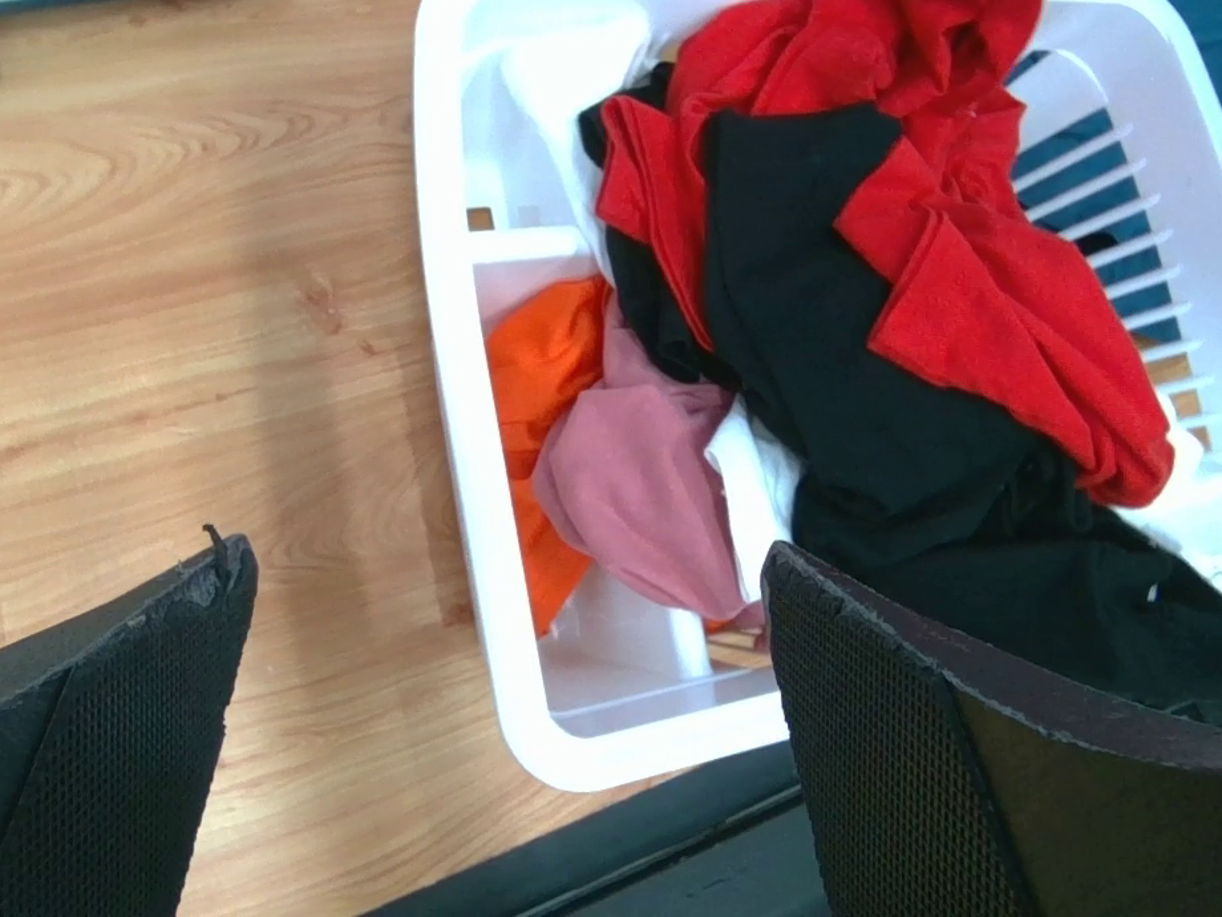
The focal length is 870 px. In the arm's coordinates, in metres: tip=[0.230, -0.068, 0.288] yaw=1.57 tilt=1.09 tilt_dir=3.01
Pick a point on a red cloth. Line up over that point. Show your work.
Red cloth: at (903, 37)
Spot straight below the gripper: (358, 595)
Offset right in the image ≈ 0.204 m
Offset up in the image ≈ 0.235 m
Image right, in the arm's axes = (cos(yaw), sin(yaw)) = (cos(1.57), sin(1.57)) = (0.001, 1.000)
Image up, in the arm's axes = (-sin(yaw), cos(yaw)) = (-1.000, 0.001)
Move = offset right * image right + offset up * image up = 0.204 * (0.001, 1.000) + 0.235 * (-1.000, 0.001) = (-0.235, 0.204) m
New position = tip + move = (0.230, -0.068) + (-0.235, 0.204) = (-0.005, 0.136) m
Distance to move = sqrt((-0.235)^2 + 0.204^2) = 0.311 m
Lined up before moving (within 0.02 m)? 0.311 >= 0.02, so no
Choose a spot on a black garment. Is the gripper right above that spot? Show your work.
Black garment: at (945, 513)
Spot straight below the gripper: (358, 595)
Offset right in the image ≈ 0.206 m
Offset up in the image ≈ 0.031 m
Image right, in the arm's axes = (cos(yaw), sin(yaw)) = (cos(1.57), sin(1.57)) = (0.001, 1.000)
Image up, in the arm's axes = (-sin(yaw), cos(yaw)) = (-1.000, 0.001)
Move = offset right * image right + offset up * image up = 0.206 * (0.001, 1.000) + 0.031 * (-1.000, 0.001) = (-0.031, 0.206) m
New position = tip + move = (0.230, -0.068) + (-0.031, 0.206) = (0.199, 0.138) m
Distance to move = sqrt((-0.031)^2 + 0.206^2) = 0.208 m
Lined up (within 0.02 m)? 0.208 >= 0.02, so no
